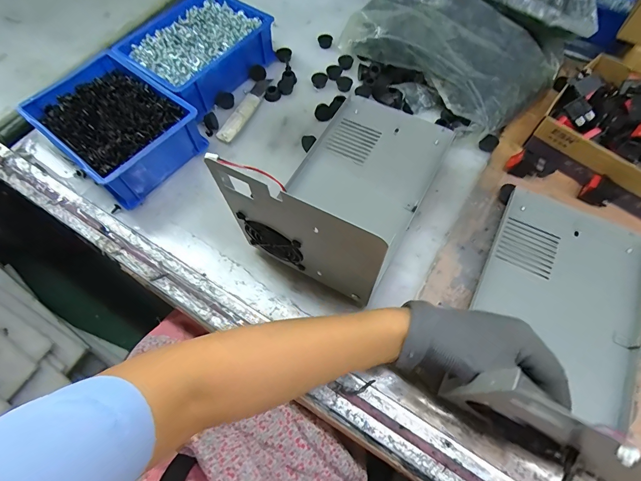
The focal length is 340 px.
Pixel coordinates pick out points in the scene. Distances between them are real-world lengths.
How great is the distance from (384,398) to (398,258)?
15.4cm

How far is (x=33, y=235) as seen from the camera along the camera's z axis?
103.7 centimetres

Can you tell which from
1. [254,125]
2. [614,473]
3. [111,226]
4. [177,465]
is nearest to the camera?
[614,473]

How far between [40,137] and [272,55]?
0.359 m

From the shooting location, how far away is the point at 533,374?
10.58 inches

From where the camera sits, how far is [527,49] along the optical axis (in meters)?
0.457

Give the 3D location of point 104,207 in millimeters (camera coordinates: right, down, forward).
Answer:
(-280, -42, 446)

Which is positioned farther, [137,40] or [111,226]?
[137,40]

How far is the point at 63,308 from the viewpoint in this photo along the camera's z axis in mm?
1272

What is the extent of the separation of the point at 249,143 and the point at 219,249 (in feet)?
0.533

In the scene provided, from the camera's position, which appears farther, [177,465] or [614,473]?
[177,465]

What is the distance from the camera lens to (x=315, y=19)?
0.608 m

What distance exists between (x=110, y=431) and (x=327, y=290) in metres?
0.240

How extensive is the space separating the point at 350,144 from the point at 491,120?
179mm

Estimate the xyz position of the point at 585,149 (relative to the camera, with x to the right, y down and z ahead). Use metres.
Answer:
(0.314, -0.107, 0.408)

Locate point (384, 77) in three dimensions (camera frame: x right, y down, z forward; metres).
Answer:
(0.097, -0.245, 0.519)

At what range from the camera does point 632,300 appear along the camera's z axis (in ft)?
1.173

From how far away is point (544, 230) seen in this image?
0.403 meters

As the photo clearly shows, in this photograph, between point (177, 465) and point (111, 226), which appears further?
point (111, 226)

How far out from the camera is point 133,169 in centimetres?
40.9

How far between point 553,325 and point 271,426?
330mm

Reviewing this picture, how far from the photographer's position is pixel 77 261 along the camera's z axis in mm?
1196

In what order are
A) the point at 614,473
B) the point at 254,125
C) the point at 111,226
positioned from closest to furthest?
1. the point at 614,473
2. the point at 111,226
3. the point at 254,125
